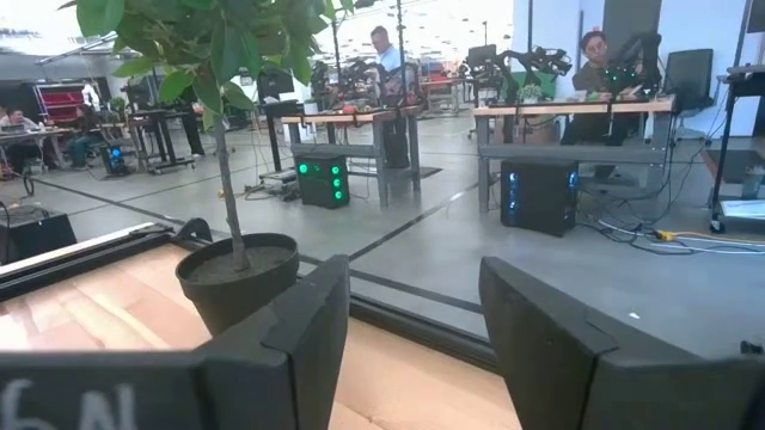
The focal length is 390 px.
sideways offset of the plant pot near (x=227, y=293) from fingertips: 14.4 centimeters to the left
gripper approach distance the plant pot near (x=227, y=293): 19.2 centimeters
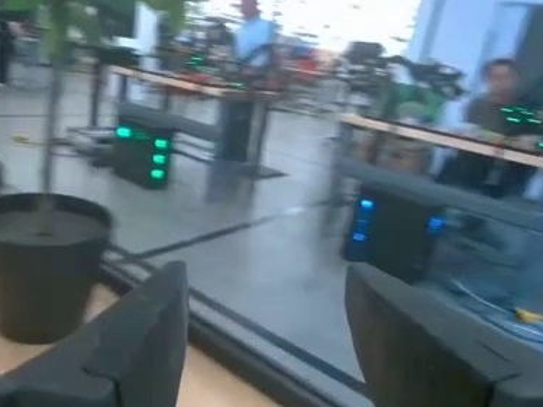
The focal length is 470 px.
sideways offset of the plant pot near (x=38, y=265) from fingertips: 13.8 centimeters to the left
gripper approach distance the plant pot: 20.7 centimeters
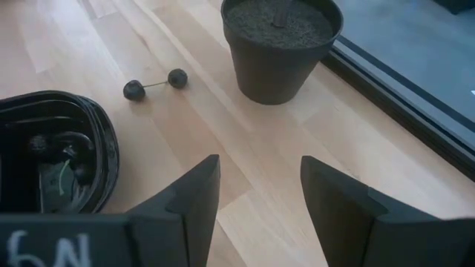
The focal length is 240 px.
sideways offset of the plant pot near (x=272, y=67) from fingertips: 2.3 centimeters to the right
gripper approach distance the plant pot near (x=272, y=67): 14.6 centimeters
